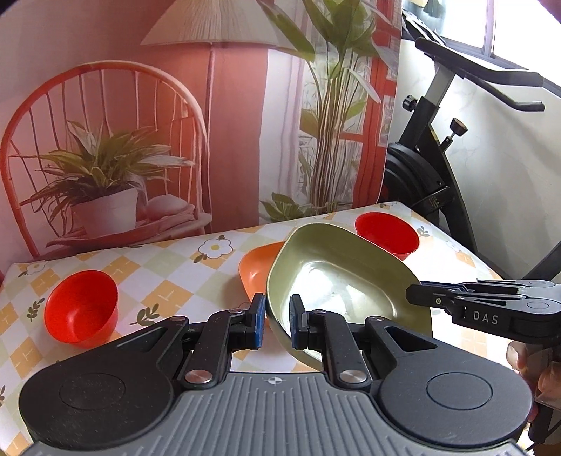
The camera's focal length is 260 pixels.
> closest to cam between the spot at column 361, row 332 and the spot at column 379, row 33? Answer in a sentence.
The nearer one is the spot at column 361, row 332.
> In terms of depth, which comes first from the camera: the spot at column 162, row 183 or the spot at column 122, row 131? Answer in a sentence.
The spot at column 122, row 131 is closest.
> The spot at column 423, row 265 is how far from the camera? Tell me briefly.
Somewhere near 42.7cm.
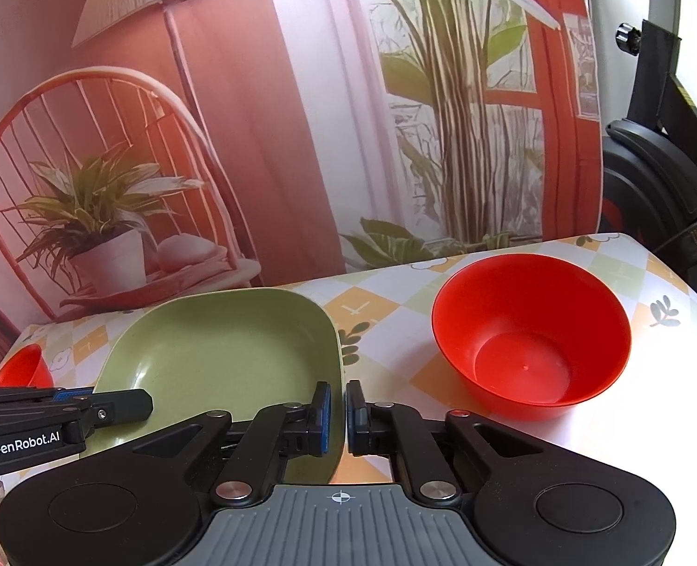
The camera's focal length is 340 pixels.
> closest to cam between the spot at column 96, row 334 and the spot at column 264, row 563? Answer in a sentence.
The nearer one is the spot at column 264, row 563.
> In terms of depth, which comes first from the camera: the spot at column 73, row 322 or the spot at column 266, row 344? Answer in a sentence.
The spot at column 266, row 344 is closest.
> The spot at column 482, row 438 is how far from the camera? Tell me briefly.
Somewhere near 7.1cm.
